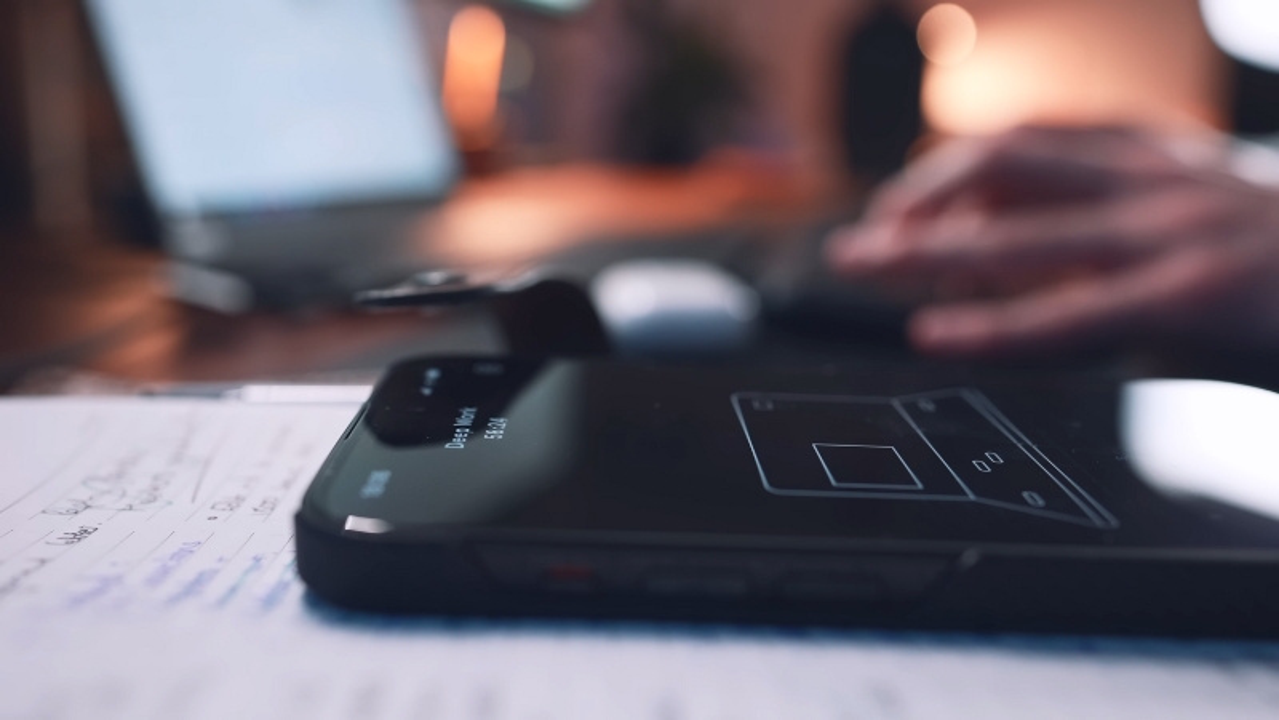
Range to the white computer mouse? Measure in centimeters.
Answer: 46.1 cm.
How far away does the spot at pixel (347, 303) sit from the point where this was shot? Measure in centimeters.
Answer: 52.6 cm.
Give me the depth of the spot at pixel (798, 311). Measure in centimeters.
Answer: 50.6 cm.
